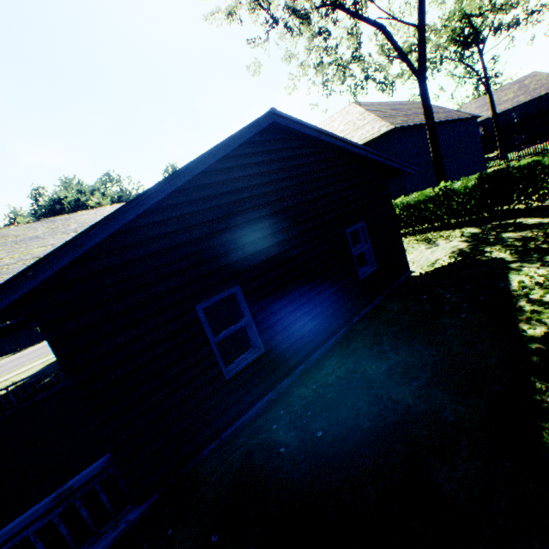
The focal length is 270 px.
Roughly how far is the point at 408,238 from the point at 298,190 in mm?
8832

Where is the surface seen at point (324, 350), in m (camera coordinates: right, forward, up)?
(1.29, 7.03, -1.94)

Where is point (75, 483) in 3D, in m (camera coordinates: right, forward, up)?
(-2.84, 3.90, -2.97)

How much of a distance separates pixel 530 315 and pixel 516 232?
5.94 metres

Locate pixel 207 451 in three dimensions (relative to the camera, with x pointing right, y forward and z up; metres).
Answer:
(-1.22, 4.98, -3.21)

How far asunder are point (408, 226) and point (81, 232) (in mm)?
14511

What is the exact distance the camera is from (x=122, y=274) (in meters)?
4.41

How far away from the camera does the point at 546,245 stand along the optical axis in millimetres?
7348

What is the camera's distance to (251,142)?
6.18 m

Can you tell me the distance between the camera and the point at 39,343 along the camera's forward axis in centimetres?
3497

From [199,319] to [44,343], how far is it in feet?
129

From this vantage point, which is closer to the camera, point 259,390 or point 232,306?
point 259,390

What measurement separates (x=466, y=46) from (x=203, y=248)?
44.4 metres

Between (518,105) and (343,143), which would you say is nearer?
(343,143)

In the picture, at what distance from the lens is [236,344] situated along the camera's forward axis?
9531mm

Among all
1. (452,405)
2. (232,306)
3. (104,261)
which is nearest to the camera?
(452,405)

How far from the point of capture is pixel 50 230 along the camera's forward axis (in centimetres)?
671

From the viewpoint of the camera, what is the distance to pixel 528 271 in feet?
20.5

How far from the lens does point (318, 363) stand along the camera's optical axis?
6.65m

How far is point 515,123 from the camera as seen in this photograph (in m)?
46.2

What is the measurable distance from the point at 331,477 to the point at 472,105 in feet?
231

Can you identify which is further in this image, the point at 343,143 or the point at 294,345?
the point at 343,143

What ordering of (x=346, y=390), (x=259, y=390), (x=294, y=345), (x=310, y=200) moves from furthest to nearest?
(x=310, y=200), (x=294, y=345), (x=259, y=390), (x=346, y=390)
